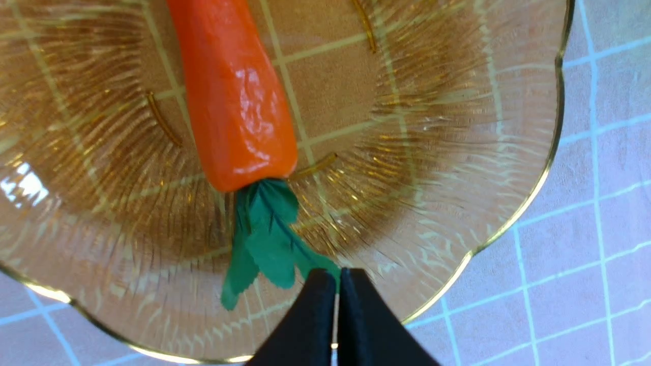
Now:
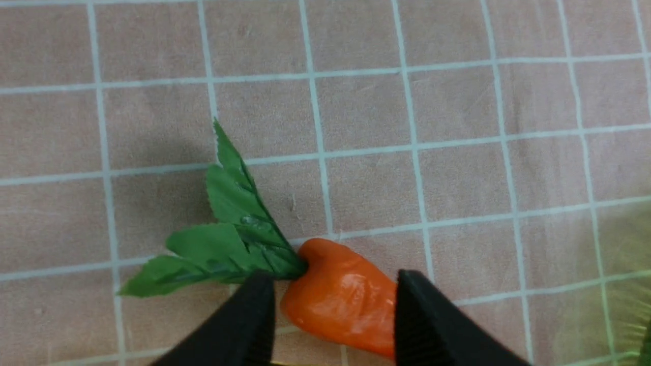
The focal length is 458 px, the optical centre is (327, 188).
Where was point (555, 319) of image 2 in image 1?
out of view
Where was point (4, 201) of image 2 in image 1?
out of view
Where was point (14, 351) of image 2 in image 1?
out of view
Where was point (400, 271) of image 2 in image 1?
on the gripper
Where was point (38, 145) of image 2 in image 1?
out of view
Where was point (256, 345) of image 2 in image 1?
on the gripper
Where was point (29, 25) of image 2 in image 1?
out of view
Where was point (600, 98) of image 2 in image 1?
out of view
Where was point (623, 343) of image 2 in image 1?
out of view
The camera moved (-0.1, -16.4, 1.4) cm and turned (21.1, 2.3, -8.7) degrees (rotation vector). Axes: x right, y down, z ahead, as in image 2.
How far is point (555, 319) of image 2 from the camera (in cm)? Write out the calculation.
In image 1: out of view, so can't triangulate
Depth ≈ 23.8 cm
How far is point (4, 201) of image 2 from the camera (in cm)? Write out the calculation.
In image 1: out of view, so can't triangulate
Depth ≈ 18.6 cm
